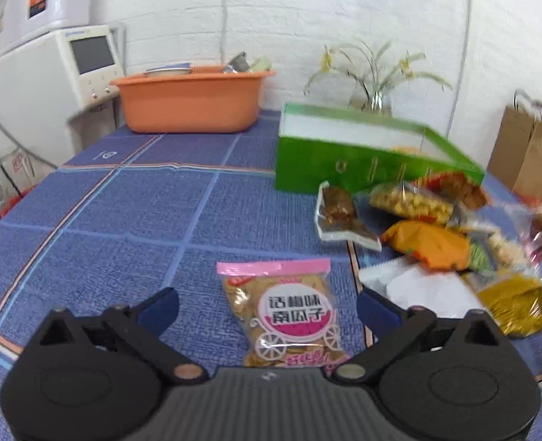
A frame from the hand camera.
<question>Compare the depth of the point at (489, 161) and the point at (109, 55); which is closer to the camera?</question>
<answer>The point at (109, 55) is nearer.</answer>
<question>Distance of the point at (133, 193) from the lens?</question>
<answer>The point at (133, 193) sits about 0.310 m away.</answer>
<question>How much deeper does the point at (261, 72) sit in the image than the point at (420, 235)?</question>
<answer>I'd say 0.239 m.</answer>
